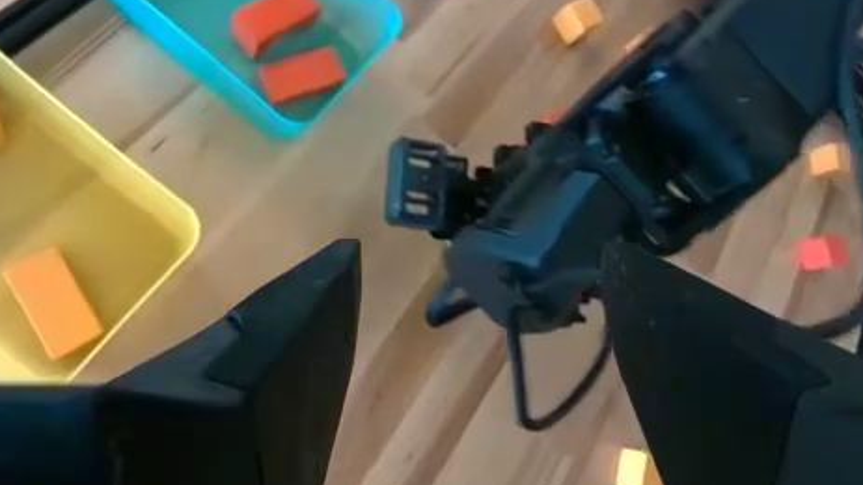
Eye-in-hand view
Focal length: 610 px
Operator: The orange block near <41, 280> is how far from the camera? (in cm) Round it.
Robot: approx. 35 cm
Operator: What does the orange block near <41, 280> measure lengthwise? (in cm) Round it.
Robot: approx. 6 cm
